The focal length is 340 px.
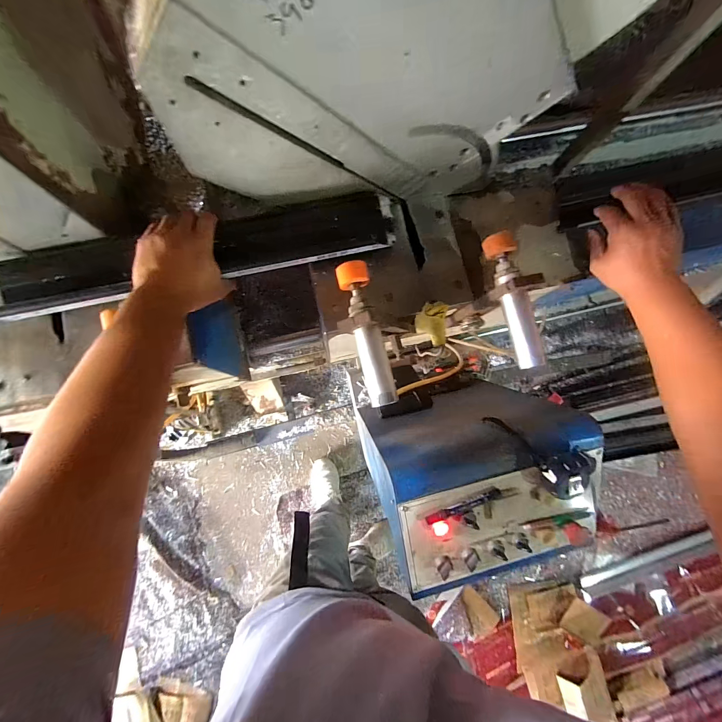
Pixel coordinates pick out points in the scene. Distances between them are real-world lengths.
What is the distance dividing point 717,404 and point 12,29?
2.652 feet

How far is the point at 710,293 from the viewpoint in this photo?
1499mm

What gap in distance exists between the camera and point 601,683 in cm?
130.6

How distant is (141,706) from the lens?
4.018 feet

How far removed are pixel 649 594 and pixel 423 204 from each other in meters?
1.923

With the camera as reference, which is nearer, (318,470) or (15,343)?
(15,343)

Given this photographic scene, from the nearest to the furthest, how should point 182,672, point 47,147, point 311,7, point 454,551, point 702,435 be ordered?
point 311,7
point 702,435
point 47,147
point 454,551
point 182,672

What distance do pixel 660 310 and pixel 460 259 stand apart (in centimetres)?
25.3

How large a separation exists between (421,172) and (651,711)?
85.20 inches

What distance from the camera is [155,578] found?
130.5cm

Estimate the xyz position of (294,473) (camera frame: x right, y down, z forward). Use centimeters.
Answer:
(-27.7, 47.0, 140.2)

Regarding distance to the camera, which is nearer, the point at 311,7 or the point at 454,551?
the point at 311,7

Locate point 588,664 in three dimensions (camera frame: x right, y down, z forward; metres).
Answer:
(0.917, 1.223, 1.360)

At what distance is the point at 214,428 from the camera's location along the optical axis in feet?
4.436

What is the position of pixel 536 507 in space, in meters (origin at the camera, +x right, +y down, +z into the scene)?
(0.296, 0.246, 0.568)

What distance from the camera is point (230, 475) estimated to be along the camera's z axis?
139.8 cm

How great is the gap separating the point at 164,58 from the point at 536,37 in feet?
1.102

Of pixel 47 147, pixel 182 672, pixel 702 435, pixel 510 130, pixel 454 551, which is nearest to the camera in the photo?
pixel 702 435

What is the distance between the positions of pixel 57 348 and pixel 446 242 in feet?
1.922

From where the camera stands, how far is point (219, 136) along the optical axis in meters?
0.339

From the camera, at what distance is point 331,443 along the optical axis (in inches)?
55.67

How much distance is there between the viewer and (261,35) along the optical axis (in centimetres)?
26.1

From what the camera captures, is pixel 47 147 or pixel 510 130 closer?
pixel 47 147
